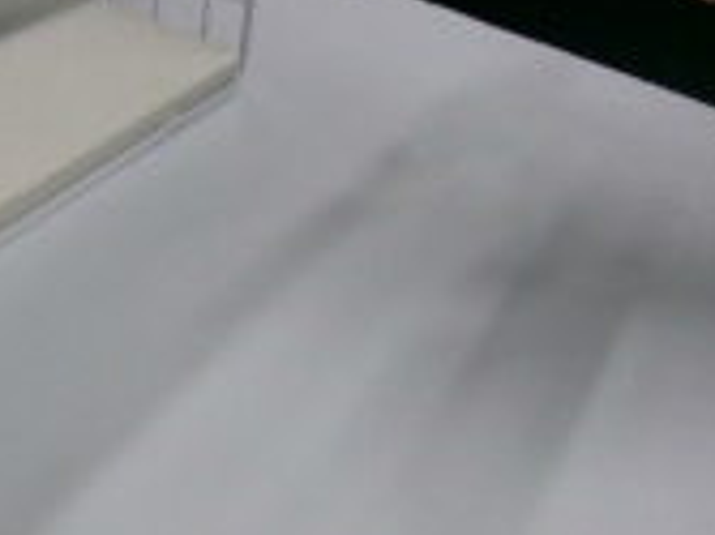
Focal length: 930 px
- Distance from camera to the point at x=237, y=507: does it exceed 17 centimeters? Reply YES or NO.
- YES
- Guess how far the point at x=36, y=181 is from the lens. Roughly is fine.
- 31 centimeters
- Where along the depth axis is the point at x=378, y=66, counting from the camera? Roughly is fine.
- 47 centimeters
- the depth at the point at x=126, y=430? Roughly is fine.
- 25 centimeters
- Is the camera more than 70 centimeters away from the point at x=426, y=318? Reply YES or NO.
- NO
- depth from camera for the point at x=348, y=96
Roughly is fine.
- 43 centimeters
